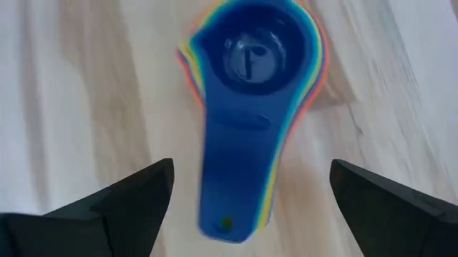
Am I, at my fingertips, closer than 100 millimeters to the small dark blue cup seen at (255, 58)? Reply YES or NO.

YES

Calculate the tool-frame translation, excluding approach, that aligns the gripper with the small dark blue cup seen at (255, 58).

right by 0.1 centimeters, up by 4.9 centimeters

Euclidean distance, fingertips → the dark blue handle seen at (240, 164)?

0.8 centimeters

